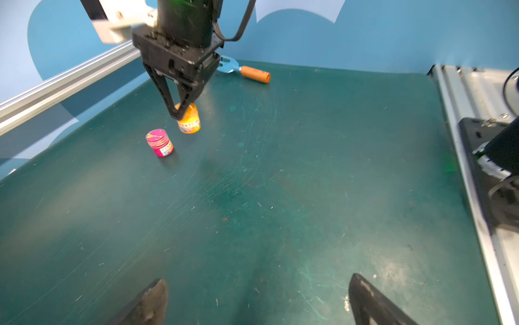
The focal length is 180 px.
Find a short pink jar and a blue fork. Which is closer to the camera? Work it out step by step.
Short pink jar: pixel (159, 142), depth ≈ 30.1 cm
Blue fork: pixel (244, 71), depth ≈ 45.4 cm
Depths: 30.1 < 45.4
Closer: short pink jar
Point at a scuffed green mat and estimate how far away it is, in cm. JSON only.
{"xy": [309, 183], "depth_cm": 26.6}
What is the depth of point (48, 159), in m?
0.337
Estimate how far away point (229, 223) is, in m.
0.238
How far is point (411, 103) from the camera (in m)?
0.363
